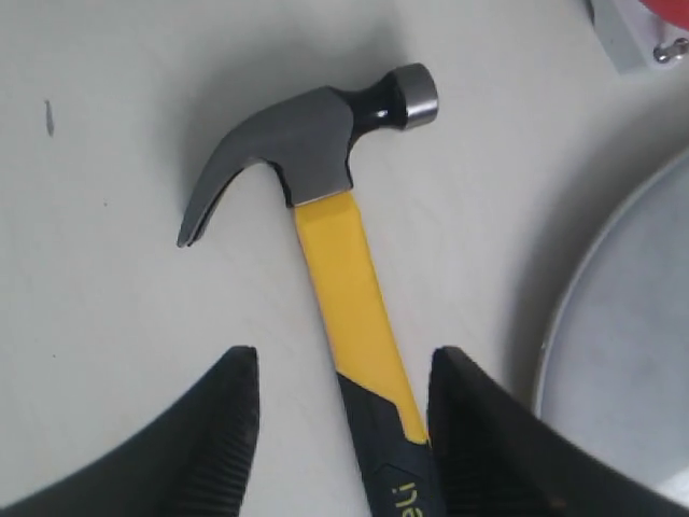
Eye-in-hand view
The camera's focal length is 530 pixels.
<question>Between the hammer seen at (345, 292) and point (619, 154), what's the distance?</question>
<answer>13.2cm.</answer>
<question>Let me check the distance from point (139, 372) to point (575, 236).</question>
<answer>18.9cm.</answer>
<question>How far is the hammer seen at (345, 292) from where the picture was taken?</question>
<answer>19.9cm.</answer>
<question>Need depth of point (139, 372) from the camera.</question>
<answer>21.5cm.</answer>
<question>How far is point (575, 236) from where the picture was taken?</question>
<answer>22.7cm.</answer>
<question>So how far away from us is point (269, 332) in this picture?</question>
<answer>21.8cm.</answer>
